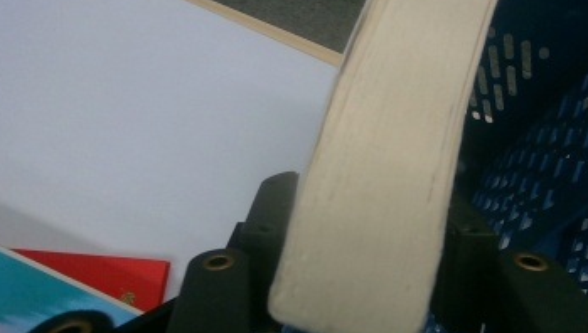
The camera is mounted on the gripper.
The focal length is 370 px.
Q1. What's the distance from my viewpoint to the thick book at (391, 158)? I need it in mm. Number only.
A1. 60

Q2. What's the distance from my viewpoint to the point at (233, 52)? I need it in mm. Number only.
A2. 383

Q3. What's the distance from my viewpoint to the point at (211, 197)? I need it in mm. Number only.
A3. 326

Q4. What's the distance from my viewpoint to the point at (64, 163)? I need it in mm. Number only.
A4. 349

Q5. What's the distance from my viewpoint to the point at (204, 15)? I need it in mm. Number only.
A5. 405

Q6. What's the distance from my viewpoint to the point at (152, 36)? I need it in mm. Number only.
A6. 398

